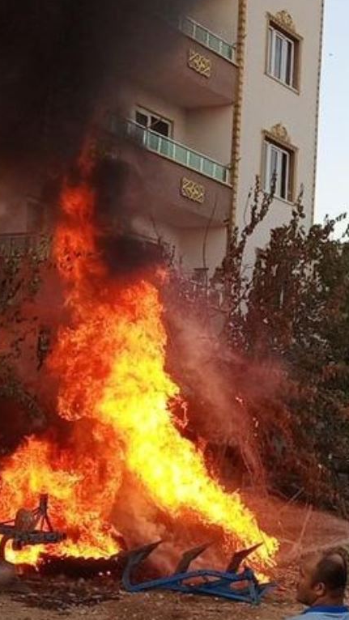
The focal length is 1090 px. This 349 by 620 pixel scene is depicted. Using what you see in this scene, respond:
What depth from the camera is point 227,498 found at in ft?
52.0

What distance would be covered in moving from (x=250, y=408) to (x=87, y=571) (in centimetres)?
493

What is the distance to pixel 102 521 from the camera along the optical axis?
15.2 m

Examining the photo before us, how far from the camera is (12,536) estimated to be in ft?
44.3

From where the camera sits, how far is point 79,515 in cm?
1527

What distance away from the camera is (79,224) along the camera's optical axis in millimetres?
17140

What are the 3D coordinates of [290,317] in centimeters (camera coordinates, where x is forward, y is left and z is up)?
(1815, -194, -13)

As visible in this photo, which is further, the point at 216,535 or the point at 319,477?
the point at 319,477

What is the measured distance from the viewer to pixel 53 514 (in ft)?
50.2

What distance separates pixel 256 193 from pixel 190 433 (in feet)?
18.2

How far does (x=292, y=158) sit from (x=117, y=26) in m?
7.79

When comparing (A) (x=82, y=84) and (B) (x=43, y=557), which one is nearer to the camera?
(B) (x=43, y=557)

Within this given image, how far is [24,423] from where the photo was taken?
629 inches

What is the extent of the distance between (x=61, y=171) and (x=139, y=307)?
2488mm

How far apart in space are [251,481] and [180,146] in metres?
6.55

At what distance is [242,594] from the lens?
13017 mm

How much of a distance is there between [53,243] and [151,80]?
545cm

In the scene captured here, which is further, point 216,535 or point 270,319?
point 270,319

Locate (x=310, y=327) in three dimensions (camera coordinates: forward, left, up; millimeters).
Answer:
(18730, -2348, -301)

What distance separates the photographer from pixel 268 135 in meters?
23.4

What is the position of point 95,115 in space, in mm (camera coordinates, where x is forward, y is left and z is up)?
(17411, 1244, 3088)
